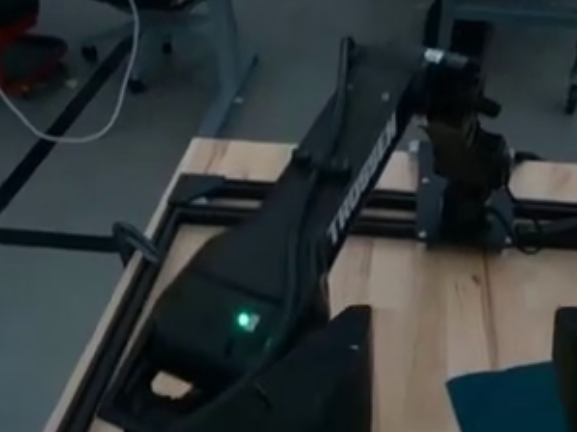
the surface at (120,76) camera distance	2.915 m.
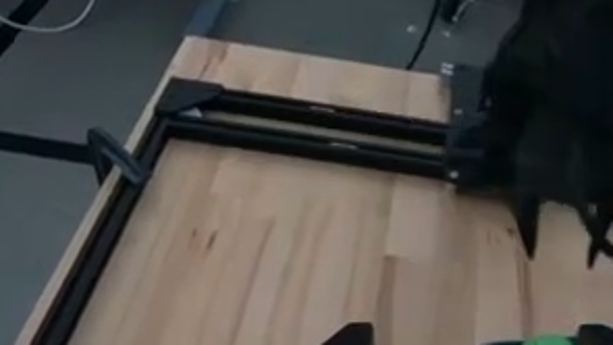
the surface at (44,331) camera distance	0.587 m.
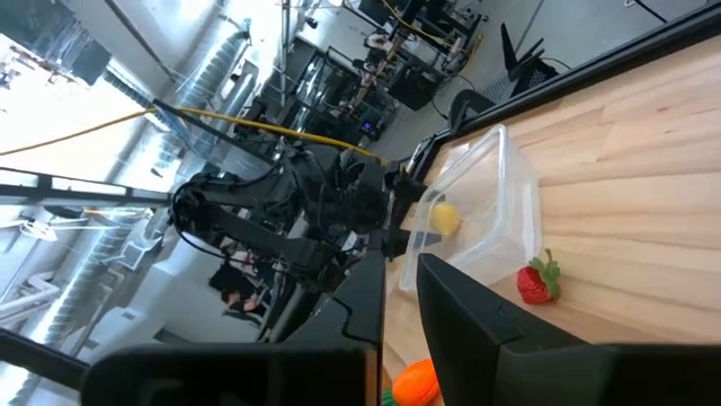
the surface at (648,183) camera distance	0.280 m.
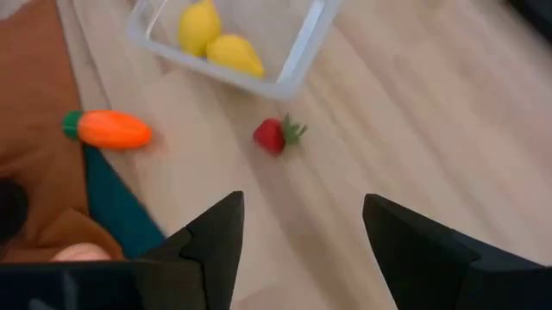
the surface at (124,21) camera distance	0.341 m.
